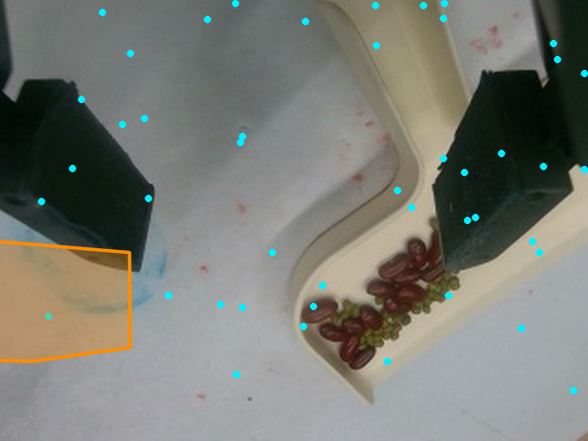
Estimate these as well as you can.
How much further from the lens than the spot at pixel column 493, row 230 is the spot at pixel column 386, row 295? 97mm
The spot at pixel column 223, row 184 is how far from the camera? 142mm
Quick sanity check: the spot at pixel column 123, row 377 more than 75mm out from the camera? yes
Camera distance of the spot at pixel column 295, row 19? 122mm
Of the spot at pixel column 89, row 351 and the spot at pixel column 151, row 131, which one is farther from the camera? the spot at pixel column 89, row 351
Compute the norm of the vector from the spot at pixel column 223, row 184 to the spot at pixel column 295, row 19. 59mm
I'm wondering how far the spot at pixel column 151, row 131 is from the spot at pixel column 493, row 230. 103mm
